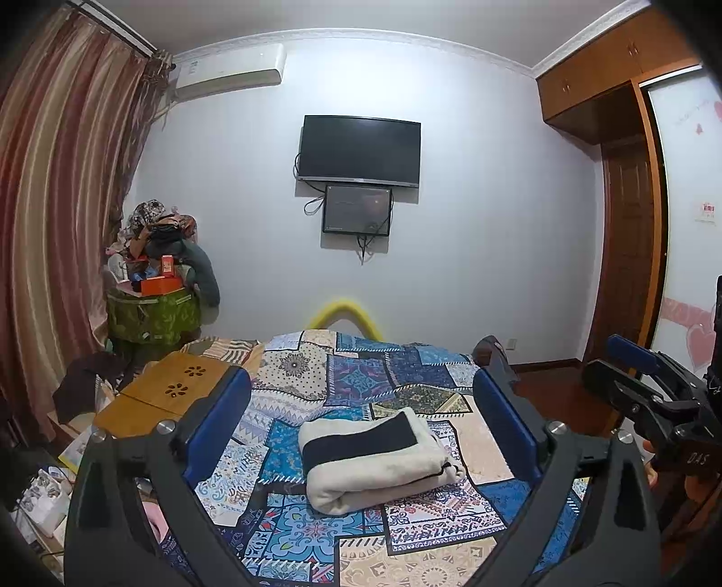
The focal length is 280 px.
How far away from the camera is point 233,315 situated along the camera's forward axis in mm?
1741

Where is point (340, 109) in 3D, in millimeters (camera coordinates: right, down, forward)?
(-146, -1189, 1525)

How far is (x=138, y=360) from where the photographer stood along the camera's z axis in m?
1.309

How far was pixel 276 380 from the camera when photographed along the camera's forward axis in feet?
2.594

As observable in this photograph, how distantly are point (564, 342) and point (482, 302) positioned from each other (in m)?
1.031

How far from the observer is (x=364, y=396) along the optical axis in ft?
2.475

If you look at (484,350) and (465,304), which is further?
(465,304)

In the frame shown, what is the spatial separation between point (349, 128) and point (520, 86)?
152.7cm

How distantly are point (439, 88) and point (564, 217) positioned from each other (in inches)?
54.23

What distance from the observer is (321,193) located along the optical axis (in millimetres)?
1634

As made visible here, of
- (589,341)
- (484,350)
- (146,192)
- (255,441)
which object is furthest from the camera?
(589,341)

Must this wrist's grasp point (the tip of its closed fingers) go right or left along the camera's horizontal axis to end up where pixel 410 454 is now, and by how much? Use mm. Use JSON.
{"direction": "right", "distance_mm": 69}

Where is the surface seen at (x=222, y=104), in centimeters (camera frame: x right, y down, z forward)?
(-100.3, -134.4, 146.6)

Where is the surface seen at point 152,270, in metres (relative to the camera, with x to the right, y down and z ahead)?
(-1.267, -0.125, 1.318)

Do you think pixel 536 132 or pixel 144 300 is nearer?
pixel 144 300

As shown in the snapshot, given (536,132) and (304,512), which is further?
(536,132)

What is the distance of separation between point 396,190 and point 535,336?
156.5 centimetres

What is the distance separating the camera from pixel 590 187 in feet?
5.519

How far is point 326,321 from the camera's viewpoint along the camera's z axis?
176.2 centimetres

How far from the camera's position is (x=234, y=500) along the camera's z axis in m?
0.338

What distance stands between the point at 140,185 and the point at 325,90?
157.7 cm

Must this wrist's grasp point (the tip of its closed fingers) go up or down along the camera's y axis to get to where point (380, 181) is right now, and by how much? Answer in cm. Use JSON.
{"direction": "up", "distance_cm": 69.3}

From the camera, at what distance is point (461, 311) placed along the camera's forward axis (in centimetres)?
181.7

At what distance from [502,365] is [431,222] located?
104.2 cm

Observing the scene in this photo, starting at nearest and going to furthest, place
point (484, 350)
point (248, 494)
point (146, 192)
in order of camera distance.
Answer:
point (248, 494), point (484, 350), point (146, 192)

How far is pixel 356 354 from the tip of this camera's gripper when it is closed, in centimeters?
86.6

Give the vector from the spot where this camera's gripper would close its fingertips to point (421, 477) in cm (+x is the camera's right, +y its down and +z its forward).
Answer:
(8.1, 21.9, 18.1)
